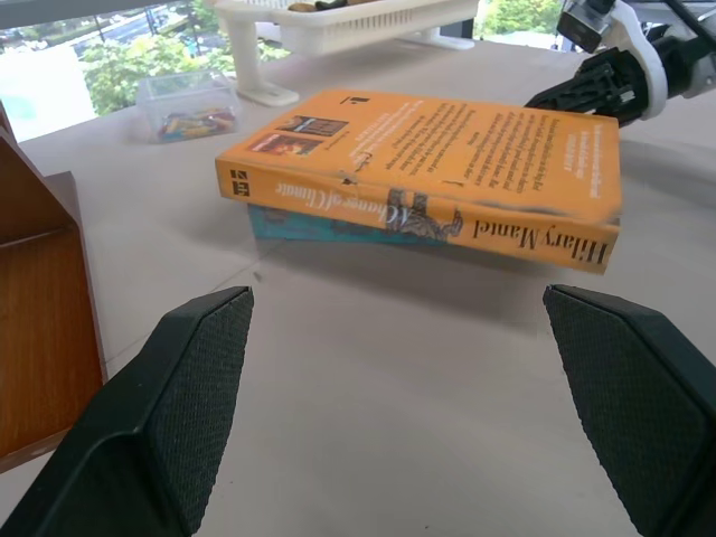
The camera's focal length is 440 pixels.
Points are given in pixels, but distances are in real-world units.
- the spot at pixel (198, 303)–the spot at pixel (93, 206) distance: 33.3 cm
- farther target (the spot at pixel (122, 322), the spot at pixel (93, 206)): the spot at pixel (93, 206)
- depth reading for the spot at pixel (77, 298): 26.3 cm
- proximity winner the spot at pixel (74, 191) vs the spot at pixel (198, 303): the spot at pixel (198, 303)
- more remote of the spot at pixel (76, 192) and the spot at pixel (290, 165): the spot at pixel (76, 192)
